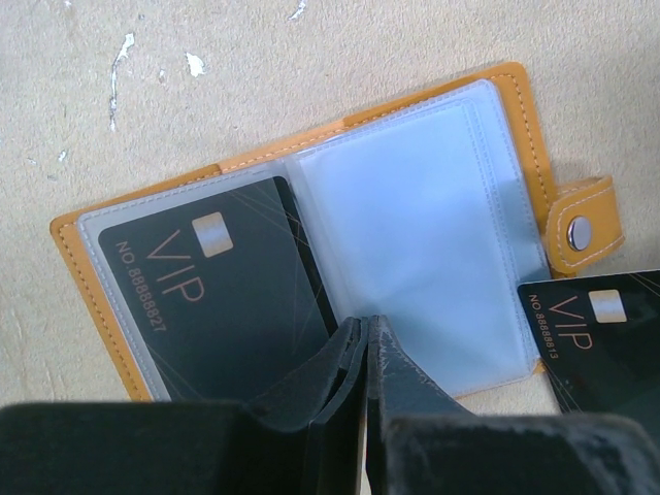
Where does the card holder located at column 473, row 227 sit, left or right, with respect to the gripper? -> Right.
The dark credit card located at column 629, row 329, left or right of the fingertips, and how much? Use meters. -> 0.077 m right.
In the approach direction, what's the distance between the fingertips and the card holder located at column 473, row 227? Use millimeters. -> Approx. 21 mm.
